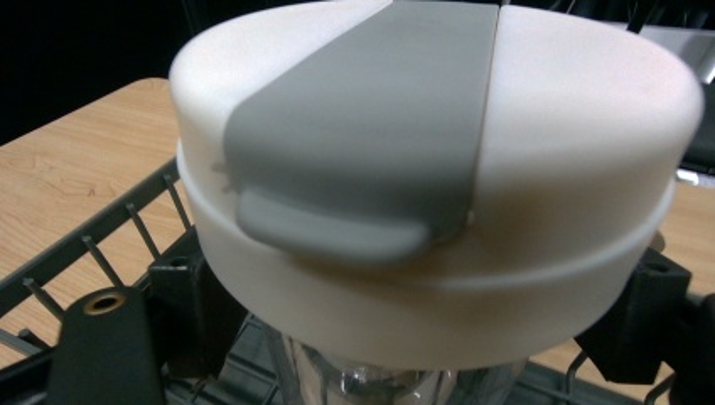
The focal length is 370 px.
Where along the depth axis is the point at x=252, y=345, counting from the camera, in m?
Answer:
0.191 m
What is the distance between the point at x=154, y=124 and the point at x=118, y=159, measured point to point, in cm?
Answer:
6.7 cm
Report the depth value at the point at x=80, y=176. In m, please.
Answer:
0.321 m
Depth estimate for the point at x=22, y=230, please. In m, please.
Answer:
0.272 m
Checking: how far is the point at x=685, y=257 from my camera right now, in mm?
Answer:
253 mm
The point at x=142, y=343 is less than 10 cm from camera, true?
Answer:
Yes
